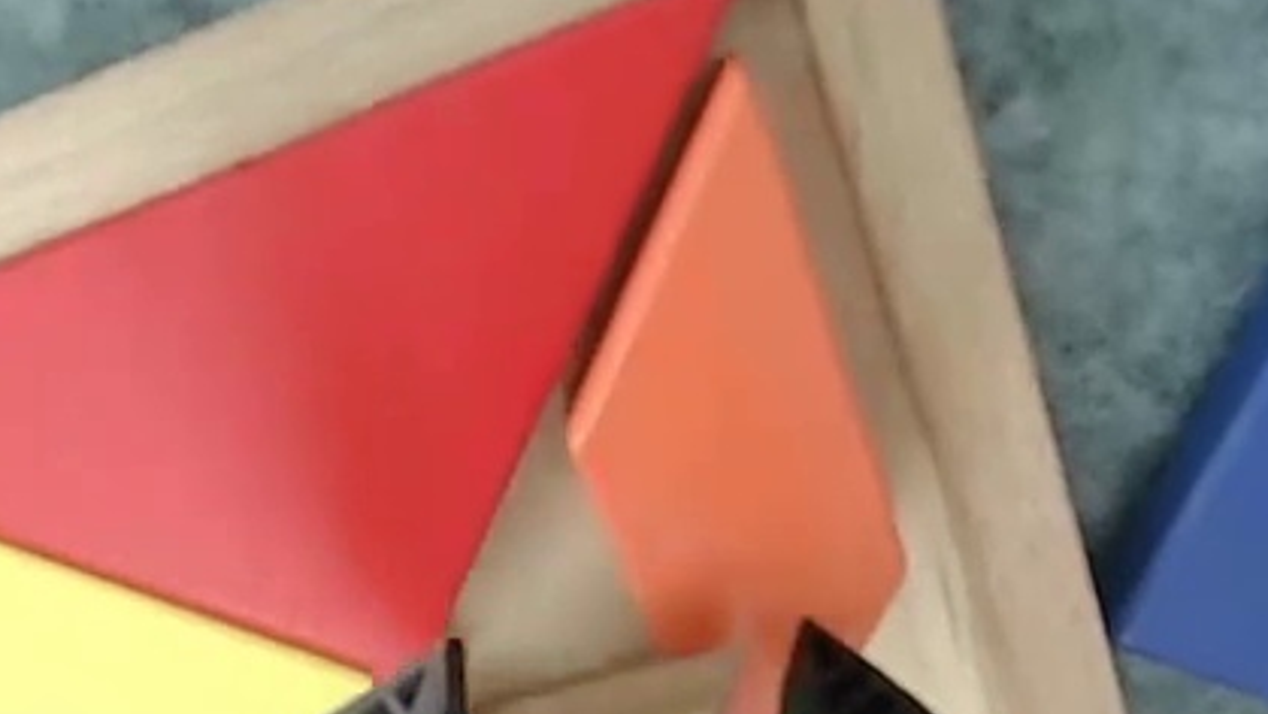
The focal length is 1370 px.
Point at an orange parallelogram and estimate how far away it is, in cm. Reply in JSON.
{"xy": [736, 440], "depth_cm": 11.6}
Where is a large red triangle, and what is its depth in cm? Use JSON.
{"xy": [225, 370], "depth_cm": 11.3}
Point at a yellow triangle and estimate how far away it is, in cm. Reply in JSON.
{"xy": [43, 703], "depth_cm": 12.7}
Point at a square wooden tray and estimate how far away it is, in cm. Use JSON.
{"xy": [963, 246], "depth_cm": 11.2}
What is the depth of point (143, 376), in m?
0.113
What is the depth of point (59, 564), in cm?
12.1
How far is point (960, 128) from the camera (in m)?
0.109
